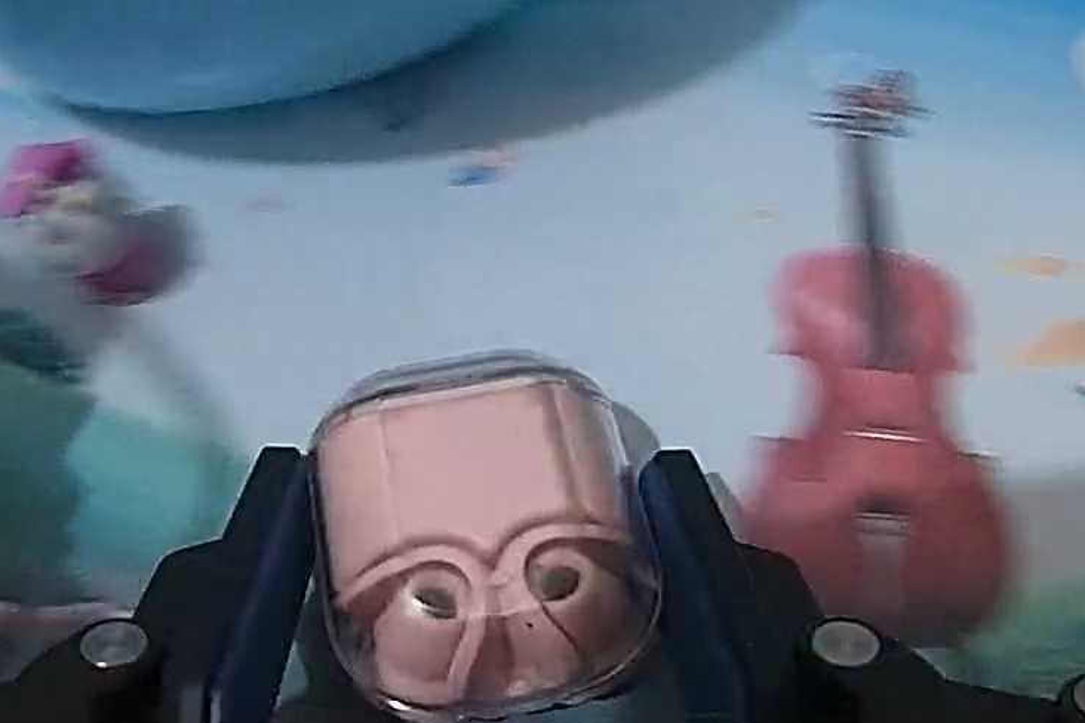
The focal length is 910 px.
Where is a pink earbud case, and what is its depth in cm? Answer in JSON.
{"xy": [483, 537], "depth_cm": 9.8}
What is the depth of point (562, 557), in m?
0.10
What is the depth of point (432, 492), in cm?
10.3
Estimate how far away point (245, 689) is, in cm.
7.6
